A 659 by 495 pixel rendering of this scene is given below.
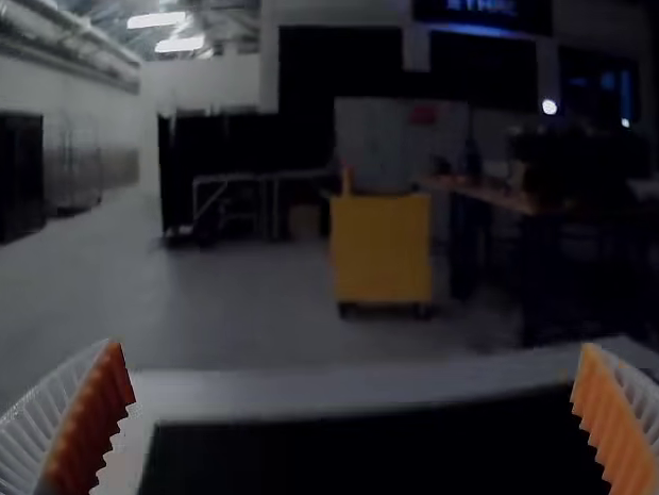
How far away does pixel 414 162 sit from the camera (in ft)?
16.615

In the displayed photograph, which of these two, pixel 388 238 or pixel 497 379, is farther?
pixel 388 238

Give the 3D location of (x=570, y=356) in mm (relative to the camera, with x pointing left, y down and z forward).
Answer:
(-590, 266, 1321)

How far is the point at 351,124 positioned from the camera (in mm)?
5102

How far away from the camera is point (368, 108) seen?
5064 millimetres

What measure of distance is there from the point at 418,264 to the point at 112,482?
3254 mm

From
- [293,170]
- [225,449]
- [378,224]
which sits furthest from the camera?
[293,170]

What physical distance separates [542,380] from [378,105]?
415.7cm

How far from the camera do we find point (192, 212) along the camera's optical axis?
19.922 ft

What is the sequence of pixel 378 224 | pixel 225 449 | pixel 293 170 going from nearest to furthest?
pixel 225 449 → pixel 378 224 → pixel 293 170

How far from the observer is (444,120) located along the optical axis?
4.985 meters

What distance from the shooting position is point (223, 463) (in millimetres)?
889

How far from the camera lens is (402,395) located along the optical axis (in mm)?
1166

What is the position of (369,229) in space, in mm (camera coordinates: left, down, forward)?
(-265, -120, 3918)

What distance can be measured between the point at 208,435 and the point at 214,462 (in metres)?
0.106

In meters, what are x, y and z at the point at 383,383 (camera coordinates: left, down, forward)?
(-0.114, 0.291, 1.228)

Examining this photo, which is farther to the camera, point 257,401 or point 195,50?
point 195,50

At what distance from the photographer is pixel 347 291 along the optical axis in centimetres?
402.3

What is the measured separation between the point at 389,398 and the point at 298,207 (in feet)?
16.888

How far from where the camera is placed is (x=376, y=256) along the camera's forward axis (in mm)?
3941

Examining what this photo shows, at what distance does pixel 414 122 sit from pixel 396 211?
1464 mm

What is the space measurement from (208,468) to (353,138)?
175.78 inches

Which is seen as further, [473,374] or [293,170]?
[293,170]
